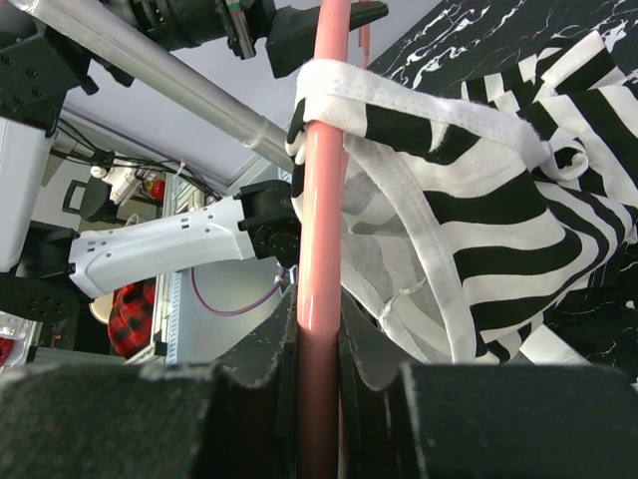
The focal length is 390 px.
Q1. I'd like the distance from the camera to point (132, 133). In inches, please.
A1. 27.8 inches

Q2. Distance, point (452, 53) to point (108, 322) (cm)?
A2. 128.6 centimetres

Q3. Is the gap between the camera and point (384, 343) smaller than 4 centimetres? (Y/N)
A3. N

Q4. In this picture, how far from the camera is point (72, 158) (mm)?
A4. 710 millimetres

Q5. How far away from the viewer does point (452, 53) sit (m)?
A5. 0.509 metres

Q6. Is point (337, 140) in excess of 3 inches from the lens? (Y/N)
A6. Y

